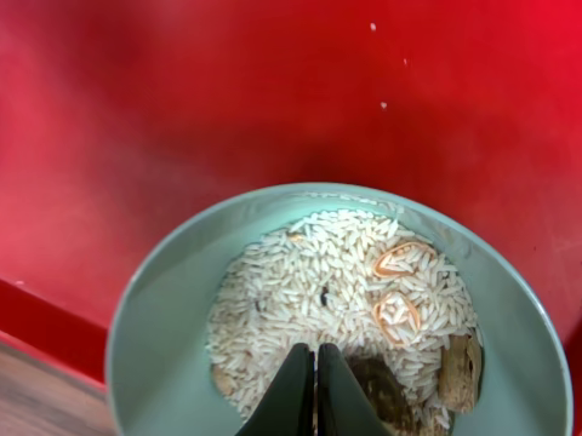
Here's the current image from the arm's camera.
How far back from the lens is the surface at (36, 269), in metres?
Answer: I'd say 0.167 m.
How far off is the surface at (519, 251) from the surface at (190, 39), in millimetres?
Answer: That's roughly 131 mm.
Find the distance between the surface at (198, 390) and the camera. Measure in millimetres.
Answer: 129 mm, roughly.
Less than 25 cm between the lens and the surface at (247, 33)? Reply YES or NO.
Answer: YES.
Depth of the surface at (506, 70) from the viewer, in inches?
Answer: Maybe 4.6 in.
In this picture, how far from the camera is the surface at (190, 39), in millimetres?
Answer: It's about 134 mm away.
